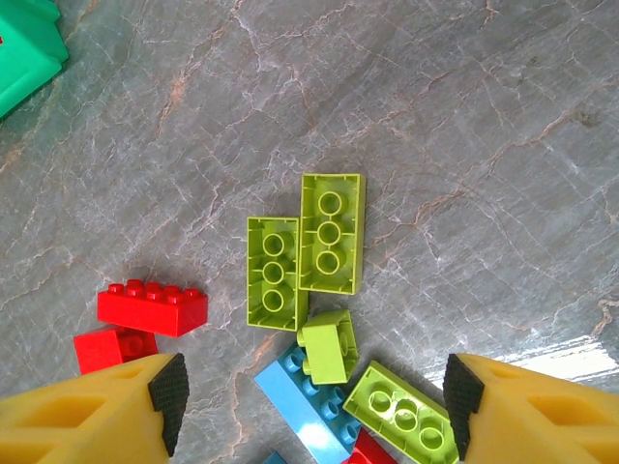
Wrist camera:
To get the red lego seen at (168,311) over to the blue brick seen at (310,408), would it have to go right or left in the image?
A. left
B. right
B. right
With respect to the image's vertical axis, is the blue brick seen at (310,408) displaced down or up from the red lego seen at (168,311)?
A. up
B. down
B. down
